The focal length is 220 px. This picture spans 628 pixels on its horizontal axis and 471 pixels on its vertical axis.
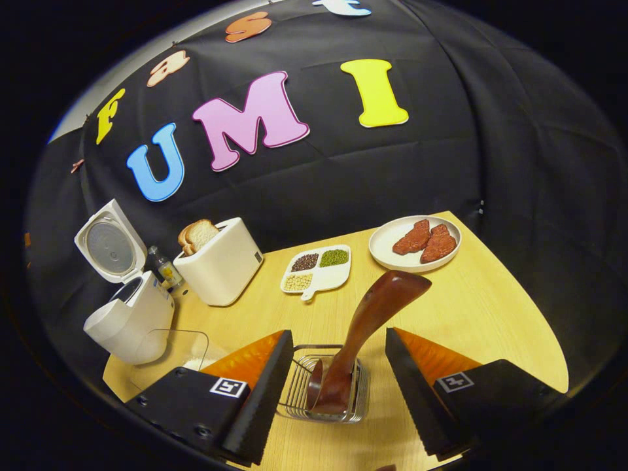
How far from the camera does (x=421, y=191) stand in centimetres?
60.2

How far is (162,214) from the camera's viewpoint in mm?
733

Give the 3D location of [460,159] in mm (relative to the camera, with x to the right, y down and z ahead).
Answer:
(475, -294, 528)

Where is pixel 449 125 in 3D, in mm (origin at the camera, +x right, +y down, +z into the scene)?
(419, -409, 478)

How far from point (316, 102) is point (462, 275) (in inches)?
24.15

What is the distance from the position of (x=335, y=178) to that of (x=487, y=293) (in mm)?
526

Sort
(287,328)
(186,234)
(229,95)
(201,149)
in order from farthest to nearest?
(201,149)
(229,95)
(186,234)
(287,328)

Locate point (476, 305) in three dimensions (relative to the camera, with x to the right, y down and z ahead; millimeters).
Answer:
(232, 116, 219)

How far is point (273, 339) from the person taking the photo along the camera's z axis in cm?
12.2

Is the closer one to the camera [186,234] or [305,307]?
[305,307]

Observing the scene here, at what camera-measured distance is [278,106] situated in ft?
1.68

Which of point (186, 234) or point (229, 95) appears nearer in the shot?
point (186, 234)

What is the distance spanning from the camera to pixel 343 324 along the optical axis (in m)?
0.30

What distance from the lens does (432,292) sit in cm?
28.3

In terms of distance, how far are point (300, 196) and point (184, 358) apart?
59.8 centimetres

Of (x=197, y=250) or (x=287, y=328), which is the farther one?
(x=197, y=250)

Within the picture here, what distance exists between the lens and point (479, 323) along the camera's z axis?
0.631ft

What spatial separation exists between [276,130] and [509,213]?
0.82 meters

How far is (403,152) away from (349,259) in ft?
1.34

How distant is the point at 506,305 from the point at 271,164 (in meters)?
0.69

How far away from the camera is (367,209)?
0.65 metres

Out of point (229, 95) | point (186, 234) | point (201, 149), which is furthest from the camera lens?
point (201, 149)

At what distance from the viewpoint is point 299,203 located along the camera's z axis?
0.66 meters
